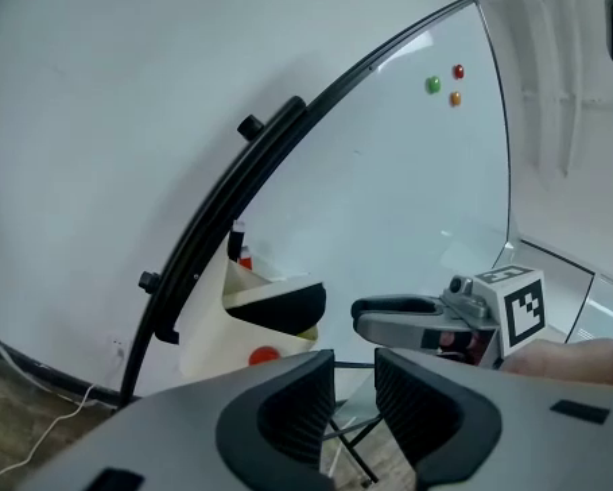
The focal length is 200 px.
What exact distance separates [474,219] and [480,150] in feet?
0.72

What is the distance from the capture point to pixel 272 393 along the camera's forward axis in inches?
2.68

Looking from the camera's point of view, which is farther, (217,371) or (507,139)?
(507,139)

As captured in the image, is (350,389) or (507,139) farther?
(350,389)

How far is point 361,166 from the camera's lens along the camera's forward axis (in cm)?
26.6

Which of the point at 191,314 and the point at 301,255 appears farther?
the point at 301,255

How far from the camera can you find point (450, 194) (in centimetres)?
38.5

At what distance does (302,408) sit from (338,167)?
25.2 cm

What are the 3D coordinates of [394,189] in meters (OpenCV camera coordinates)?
(0.140, -0.094, 0.306)

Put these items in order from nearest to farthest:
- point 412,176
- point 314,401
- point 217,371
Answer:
point 314,401 < point 217,371 < point 412,176

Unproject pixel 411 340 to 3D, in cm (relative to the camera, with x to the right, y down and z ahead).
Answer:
(8.4, 8.0, 14.3)

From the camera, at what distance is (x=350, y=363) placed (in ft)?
1.51

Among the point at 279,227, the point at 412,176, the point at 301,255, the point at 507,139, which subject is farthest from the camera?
the point at 507,139

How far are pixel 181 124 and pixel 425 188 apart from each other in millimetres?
383

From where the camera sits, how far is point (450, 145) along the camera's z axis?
32.6 centimetres

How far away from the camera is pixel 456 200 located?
1.322 ft

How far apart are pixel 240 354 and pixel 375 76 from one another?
13.98 inches

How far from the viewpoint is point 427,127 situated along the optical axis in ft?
0.94

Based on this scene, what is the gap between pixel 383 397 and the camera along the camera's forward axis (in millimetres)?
90

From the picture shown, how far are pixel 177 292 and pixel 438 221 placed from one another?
49.4 cm

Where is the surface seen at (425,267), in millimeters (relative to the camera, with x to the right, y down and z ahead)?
(292, 55, 446)

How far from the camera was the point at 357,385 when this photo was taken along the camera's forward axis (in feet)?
4.09

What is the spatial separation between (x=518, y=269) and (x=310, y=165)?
26.3 cm
